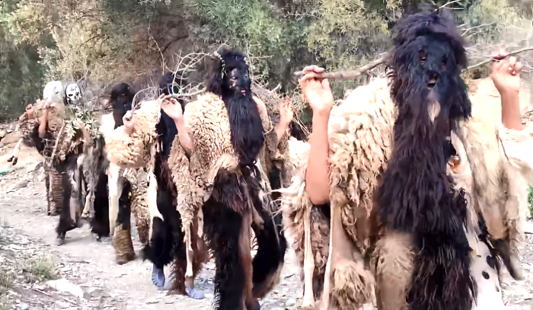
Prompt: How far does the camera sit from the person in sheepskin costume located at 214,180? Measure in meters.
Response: approx. 4.547 meters

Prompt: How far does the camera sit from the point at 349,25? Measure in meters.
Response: approx. 4.237 meters

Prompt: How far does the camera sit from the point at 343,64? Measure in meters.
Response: approx. 4.114 meters

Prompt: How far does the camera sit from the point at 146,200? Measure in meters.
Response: approx. 4.865 meters

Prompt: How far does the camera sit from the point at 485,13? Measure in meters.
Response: approx. 4.021 meters

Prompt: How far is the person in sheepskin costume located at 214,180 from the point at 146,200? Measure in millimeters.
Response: approx. 600 millimeters

